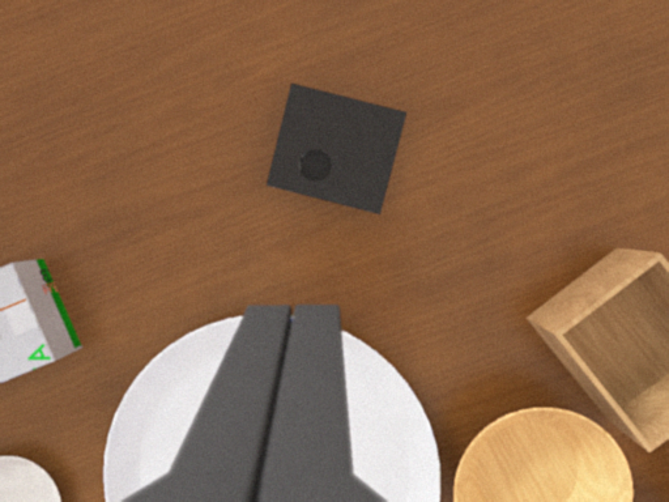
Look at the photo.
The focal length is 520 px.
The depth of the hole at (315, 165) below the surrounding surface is 5 mm.
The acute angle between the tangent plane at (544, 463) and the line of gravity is 90°.
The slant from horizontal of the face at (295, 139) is 0°.
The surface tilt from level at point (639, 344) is 0°.
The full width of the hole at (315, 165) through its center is 20 mm.
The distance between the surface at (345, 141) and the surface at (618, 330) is 206 mm.
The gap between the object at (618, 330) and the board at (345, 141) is 114 mm.
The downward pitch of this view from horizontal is 86°.
